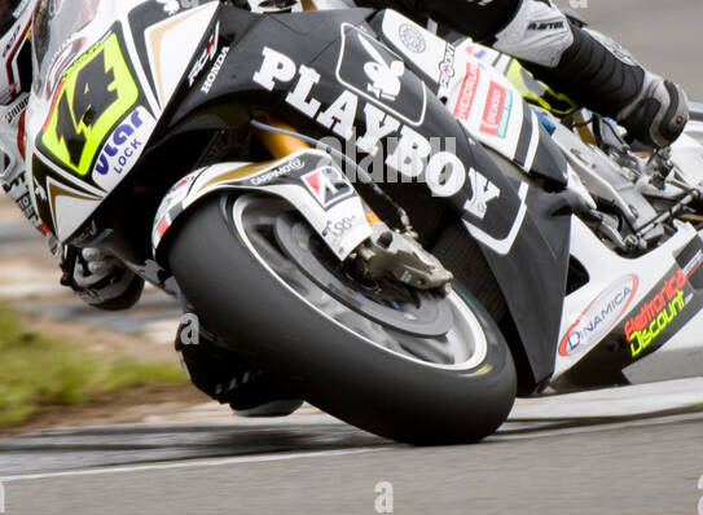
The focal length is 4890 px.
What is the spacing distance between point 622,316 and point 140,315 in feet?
16.6

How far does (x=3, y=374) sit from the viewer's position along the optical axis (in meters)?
14.8

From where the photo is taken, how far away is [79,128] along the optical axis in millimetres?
11261

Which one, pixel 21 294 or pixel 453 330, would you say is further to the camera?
pixel 21 294

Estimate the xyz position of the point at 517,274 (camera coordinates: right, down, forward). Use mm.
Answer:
(397, 42, 11709)

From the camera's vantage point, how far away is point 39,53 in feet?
38.5

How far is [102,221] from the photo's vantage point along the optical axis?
37.7 ft

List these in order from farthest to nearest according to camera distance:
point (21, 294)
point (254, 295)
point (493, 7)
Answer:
point (21, 294) > point (493, 7) > point (254, 295)

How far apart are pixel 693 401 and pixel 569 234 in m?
1.44

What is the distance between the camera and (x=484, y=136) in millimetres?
12113

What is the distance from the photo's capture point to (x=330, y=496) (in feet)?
34.8

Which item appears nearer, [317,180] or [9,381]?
[317,180]

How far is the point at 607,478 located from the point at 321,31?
160 cm

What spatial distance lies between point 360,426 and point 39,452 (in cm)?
181

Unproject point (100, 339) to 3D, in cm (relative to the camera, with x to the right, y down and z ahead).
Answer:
(-82, 27, 1597)

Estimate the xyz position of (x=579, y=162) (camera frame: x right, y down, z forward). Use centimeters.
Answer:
(59, -25, 1267)

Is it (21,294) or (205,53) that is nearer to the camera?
(205,53)

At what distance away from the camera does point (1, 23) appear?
38.6 ft

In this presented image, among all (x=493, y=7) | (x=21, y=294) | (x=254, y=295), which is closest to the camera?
(x=254, y=295)

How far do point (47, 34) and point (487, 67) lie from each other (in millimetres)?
1287

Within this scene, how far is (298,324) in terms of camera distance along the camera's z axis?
1060cm

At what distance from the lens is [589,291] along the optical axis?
11.9 metres

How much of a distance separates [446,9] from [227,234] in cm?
183
